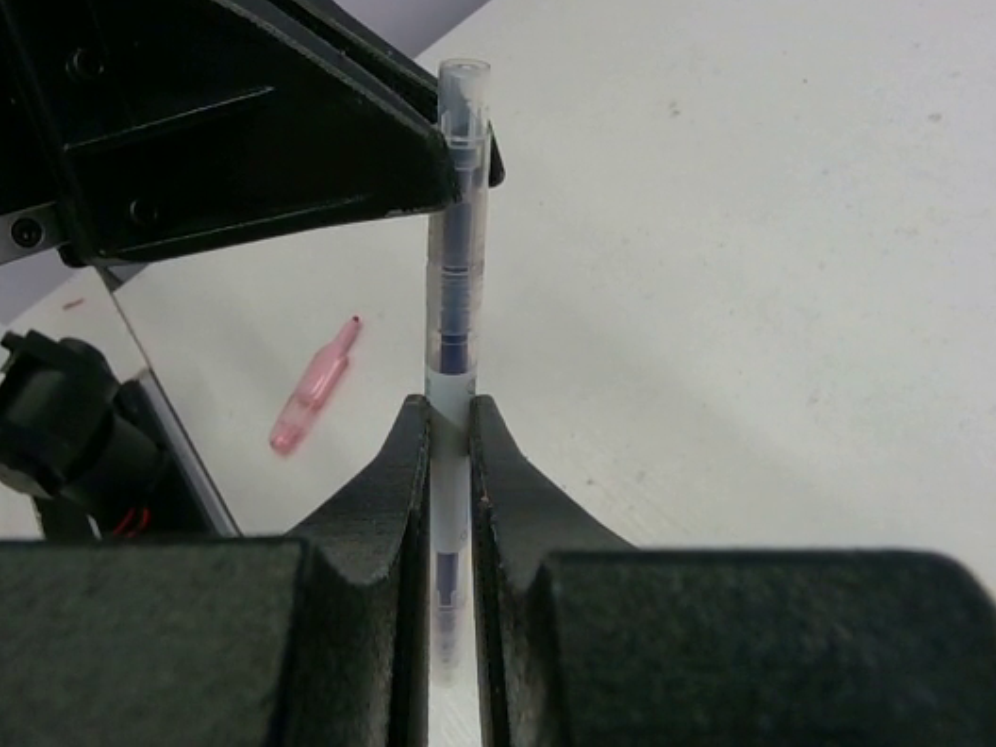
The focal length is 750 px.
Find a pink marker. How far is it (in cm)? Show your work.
Pixel: (314, 385)
Edges: (278, 451), (357, 316)
Size in pixels = sqrt((357 - 278)^2 + (451 - 316)^2) = 156 px
Real size ≈ 11.8 cm
Distance = focal length * real size / size in pixels = 750 * 11.8 / 156 = 56.7 cm
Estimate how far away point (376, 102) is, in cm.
11.6
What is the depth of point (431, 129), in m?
0.116
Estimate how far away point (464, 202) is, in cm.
11.7
